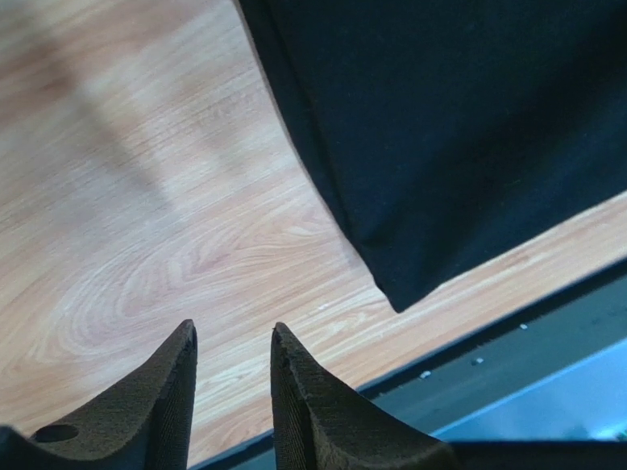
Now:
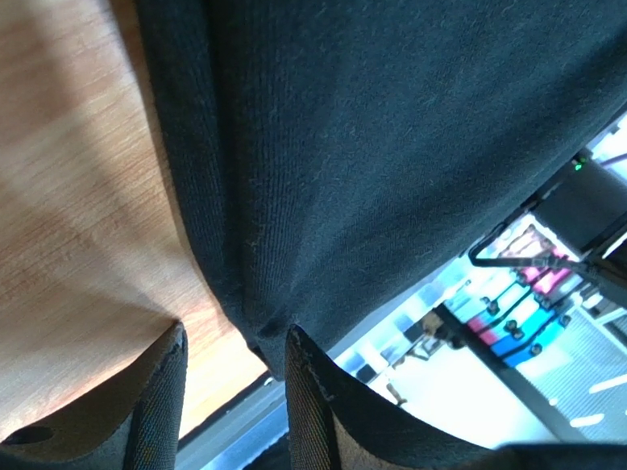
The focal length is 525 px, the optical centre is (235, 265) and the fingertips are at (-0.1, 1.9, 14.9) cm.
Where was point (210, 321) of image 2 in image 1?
[330, 242]
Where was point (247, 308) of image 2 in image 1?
[352, 235]
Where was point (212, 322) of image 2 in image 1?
[333, 245]
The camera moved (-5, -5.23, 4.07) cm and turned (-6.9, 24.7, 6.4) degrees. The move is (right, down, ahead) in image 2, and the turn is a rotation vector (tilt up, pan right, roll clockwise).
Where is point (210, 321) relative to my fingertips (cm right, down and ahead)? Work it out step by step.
Same point in image 1: (330, 242)
Lens distortion: small
With the camera's turn undone = (330, 242) rotated by (6.9, -24.7, -6.4) degrees = (93, 178)
Parallax in y = 178 − 321 = -143 px
Pixels from centre = 178 − 265 = -87 px
Depth = (focal length × move down − pixels from centre × move ahead) ÷ parallax = (525 × (-5.23) − (-87) × 4.07) ÷ (-143) = (-2745.75 − (-354.09)) ÷ (-143) = -2391.66 ÷ (-143) = 16.7 cm
Right of the camera = (x − centre x) × depth ÷ focal length = (210 − 235) × 16.7 ÷ 525 = -0.8 cm
Down from the camera = (y − centre y) × depth ÷ focal length = (321 − 265) × 16.7 ÷ 525 = 1.8 cm
From the fingertips = (right, down, depth) − fingertips = (-0.8, 1.8, 16.7) − (-0.1, 1.9, 14.9) = (-0.7, -0.1, 1.8) cm
Is that point where the fingertips would close? maybe
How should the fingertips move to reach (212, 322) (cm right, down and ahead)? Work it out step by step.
Same point in image 1: (333, 245)
Lens distortion: small
With the camera's turn undone = (333, 245) rotated by (6.9, -24.7, -6.4) degrees = (96, 181)
Parallax in y = 181 − 322 = -141 px
Pixels from centre = 181 − 265 = -84 px
Depth = (focal length × move down − pixels from centre × move ahead) ÷ parallax = (525 × (-5.23) − (-84) × 4.07) ÷ (-141) = (-2745.75 − (-341.88)) ÷ (-141) = -2403.87 ÷ (-141) = 17.0 cm
Right of the camera = (x − centre x) × depth ÷ focal length = (212 − 235) × 17.0 ÷ 525 = -0.7 cm
Down from the camera = (y − centre y) × depth ÷ focal length = (322 − 265) × 17.0 ÷ 525 = 1.8 cm
From the fingertips = (right, down, depth) − fingertips = (-0.7, 1.8, 17.0) − (-0.1, 1.9, 14.9) = (-0.6, -0.1, 2.1) cm
Is that point where the fingertips would close? maybe
